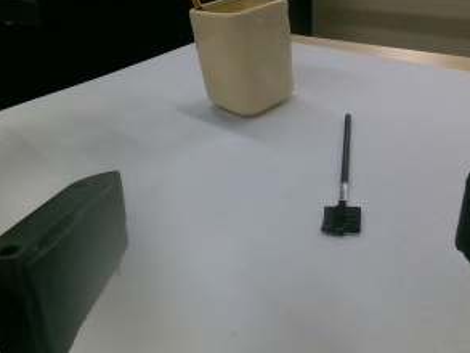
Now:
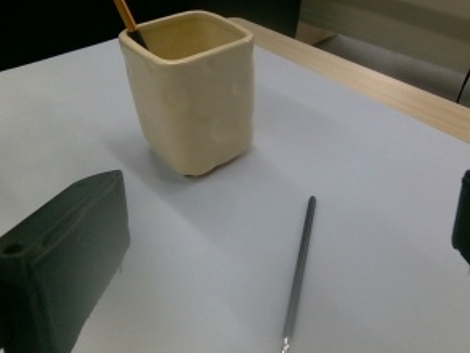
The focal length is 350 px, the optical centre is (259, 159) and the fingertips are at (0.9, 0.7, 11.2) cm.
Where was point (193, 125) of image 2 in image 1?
[249, 65]
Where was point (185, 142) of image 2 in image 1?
[244, 81]
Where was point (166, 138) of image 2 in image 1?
[227, 84]
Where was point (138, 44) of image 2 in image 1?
[203, 11]
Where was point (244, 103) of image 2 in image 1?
[285, 53]
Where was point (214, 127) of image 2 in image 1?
[265, 68]
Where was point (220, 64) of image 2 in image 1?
[266, 15]
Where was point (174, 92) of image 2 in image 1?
[233, 36]
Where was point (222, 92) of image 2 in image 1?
[269, 39]
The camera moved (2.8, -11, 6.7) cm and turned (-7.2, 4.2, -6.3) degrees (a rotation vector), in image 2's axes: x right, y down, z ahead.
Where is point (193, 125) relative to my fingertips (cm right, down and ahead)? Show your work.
Match in image 1: (249, 65)
Lens distortion: small
Corrected for the turn = (249, 65) rotated by (7.2, -4.2, 6.3) degrees = (236, 14)
Disparity in y = 14 - 125 = -111 px
Pixels from centre = 14 - 159 = -145 px
Depth = (focal length · move down - pixels from centre · move ahead) / disparity = (350 · (-11) - (-145) · 6.7) / (-111) = (-3850 - (-971.5)) / (-111) = -2878.5 / (-111) = 25.9 cm
Right of the camera = (x - centre x) · depth / focal length = (193 - 259) · 25.9 / 350 = -4.9 cm
Down from the camera = (y - centre y) · depth / focal length = (125 - 159) · 25.9 / 350 = -2.5 cm
From the fingertips = (right, down, depth) - fingertips = (-4.9, -2.5, 25.9) - (0.9, 0.7, 11.2) = (-5.8, -3.2, 14.7) cm
Would the fingertips close on that exact spot? no
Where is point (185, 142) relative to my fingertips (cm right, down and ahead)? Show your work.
Match in image 1: (244, 81)
Lens distortion: small
Corrected for the turn = (244, 81) rotated by (7.2, -4.2, 6.3) degrees = (229, 30)
Disparity in y = 30 - 142 = -112 px
Pixels from centre = 30 - 159 = -129 px
Depth = (focal length · move down - pixels from centre · move ahead) / disparity = (350 · (-11) - (-129) · 6.7) / (-112) = (-3850 - (-864.3)) / (-112) = -2985.7 / (-112) = 26.7 cm
Right of the camera = (x - centre x) · depth / focal length = (185 - 259) · 26.7 / 350 = -5.6 cm
Down from the camera = (y - centre y) · depth / focal length = (142 - 159) · 26.7 / 350 = -1.3 cm
From the fingertips = (right, down, depth) - fingertips = (-5.6, -1.3, 26.7) - (0.9, 0.7, 11.2) = (-6.5, -2.0, 15.5) cm
Would the fingertips close on that exact spot? no
